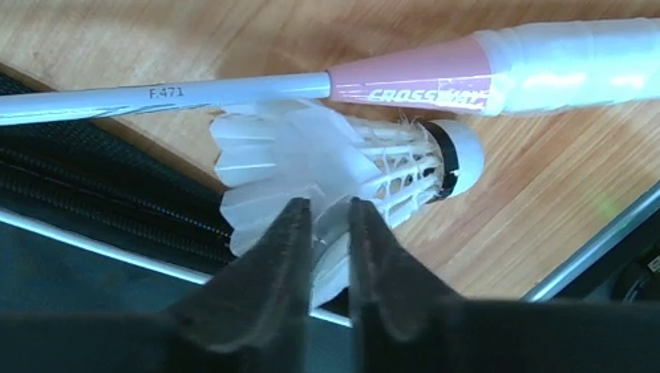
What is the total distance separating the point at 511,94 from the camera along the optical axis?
6.15 inches

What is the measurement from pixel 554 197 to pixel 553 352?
0.22 m

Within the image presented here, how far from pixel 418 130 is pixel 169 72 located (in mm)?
77

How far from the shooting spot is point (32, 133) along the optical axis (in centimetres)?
15.8

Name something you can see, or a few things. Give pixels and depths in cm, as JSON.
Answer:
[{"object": "pink racket", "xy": [623, 64], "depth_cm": 16.3}, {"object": "feather shuttlecock", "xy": [364, 162], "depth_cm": 14.7}]

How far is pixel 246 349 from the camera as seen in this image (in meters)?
0.04

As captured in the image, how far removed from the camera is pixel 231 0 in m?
0.15

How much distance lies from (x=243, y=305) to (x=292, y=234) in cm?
3.4

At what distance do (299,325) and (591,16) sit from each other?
0.15 m

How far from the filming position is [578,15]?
0.602ft

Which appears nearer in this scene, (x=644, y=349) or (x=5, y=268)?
(x=644, y=349)

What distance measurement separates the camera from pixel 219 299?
8.2cm

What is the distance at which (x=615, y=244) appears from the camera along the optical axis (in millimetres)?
270

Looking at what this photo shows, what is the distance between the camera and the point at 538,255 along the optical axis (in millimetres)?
263

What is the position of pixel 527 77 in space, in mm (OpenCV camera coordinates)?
(55, -30, 155)

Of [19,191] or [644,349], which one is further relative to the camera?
[19,191]

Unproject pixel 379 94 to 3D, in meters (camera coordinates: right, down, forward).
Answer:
(0.013, -0.025, 0.151)
